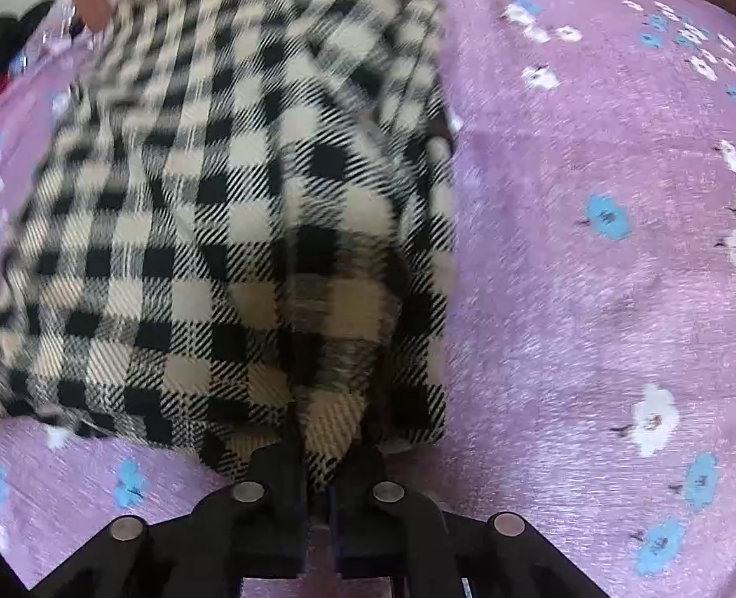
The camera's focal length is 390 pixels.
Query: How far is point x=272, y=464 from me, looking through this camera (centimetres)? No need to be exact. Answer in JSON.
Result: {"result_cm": 8}
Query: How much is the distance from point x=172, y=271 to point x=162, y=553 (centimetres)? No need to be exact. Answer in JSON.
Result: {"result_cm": 10}
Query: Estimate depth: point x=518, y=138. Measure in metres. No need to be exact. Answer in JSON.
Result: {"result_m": 0.17}
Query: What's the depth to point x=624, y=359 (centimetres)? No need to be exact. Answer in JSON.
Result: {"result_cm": 13}
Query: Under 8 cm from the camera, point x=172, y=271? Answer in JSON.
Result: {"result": false}
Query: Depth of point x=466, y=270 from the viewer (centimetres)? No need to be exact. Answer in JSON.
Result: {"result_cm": 15}
